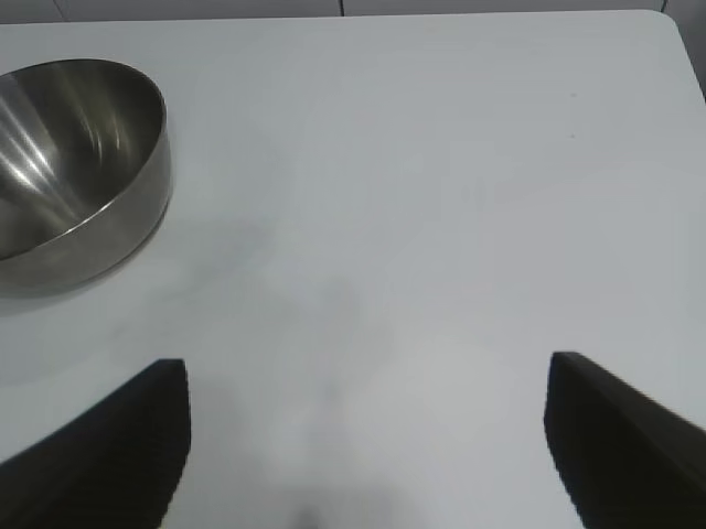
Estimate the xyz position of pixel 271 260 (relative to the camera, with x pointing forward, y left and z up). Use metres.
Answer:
(0.397, 0.060, -0.006)

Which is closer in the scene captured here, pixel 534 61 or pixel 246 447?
pixel 246 447

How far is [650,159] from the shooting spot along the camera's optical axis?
17.98 inches

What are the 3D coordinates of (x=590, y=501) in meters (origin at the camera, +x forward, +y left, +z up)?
(0.103, -0.042, -0.045)

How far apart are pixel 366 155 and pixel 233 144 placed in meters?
0.12

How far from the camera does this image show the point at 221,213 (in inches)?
16.91

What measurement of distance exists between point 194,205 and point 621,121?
0.36m

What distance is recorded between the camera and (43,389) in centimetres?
33.7

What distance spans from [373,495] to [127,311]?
0.647ft

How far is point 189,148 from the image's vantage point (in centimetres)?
48.1

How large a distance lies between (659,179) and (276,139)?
12.14 inches

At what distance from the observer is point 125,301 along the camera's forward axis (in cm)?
37.8

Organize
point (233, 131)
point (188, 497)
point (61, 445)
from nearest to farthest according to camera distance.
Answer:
1. point (61, 445)
2. point (188, 497)
3. point (233, 131)

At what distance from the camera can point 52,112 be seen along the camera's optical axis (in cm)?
45.1

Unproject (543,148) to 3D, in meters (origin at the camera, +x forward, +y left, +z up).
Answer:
(0.470, -0.154, 0.086)

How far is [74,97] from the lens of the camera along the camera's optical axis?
0.45 metres

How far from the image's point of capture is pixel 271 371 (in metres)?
0.34

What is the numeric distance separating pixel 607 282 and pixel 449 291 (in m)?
0.10

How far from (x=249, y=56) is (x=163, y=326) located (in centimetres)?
32.4

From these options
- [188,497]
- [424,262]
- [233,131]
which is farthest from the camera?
[233,131]

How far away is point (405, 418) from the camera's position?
1.047 ft

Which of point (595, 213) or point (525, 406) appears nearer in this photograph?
point (525, 406)

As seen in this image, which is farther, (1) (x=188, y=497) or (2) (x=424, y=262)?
(2) (x=424, y=262)
